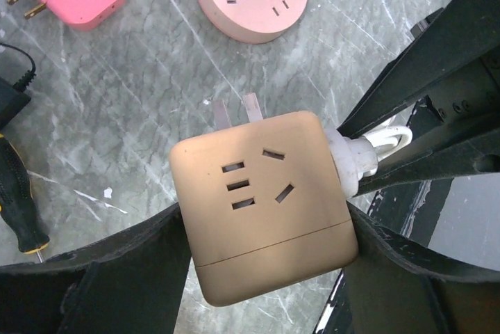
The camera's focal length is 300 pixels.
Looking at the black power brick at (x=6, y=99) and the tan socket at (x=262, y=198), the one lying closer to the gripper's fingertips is the tan socket.
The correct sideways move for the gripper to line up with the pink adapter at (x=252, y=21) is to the left.
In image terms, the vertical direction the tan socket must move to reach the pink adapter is up.
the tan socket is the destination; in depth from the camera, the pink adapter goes closer
